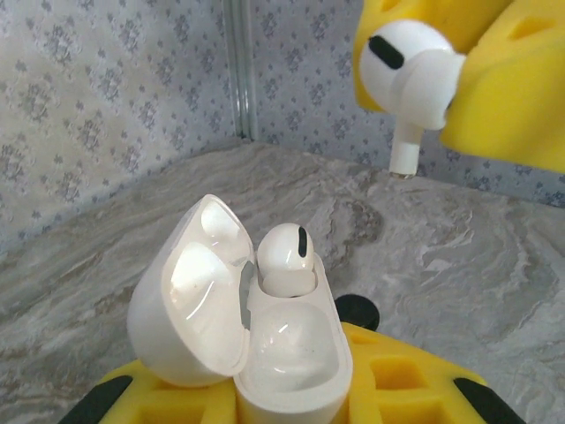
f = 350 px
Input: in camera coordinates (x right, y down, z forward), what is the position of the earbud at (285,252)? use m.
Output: 0.001, 0.009, 0.082
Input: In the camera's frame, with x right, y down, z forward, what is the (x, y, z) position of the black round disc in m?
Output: 0.077, 0.099, 0.344
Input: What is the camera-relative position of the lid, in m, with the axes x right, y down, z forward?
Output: -0.015, 0.018, 0.057
